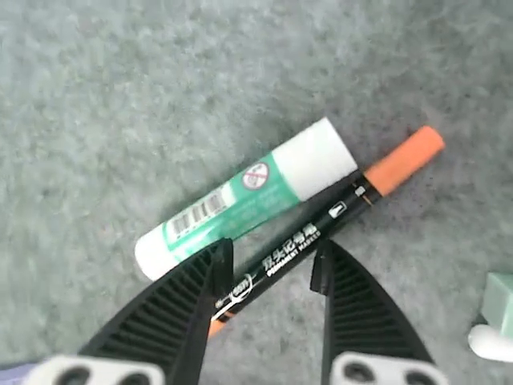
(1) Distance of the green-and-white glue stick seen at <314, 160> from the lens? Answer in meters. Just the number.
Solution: 0.117
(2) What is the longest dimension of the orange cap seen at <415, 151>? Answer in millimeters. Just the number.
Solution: 26
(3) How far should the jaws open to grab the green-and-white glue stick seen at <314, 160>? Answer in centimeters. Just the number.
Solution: 1.9
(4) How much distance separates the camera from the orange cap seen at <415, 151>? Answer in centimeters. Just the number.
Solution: 11.9
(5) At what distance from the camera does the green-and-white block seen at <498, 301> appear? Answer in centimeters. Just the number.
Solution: 12.0
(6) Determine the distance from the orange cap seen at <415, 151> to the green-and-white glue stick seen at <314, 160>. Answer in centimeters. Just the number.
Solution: 3.4
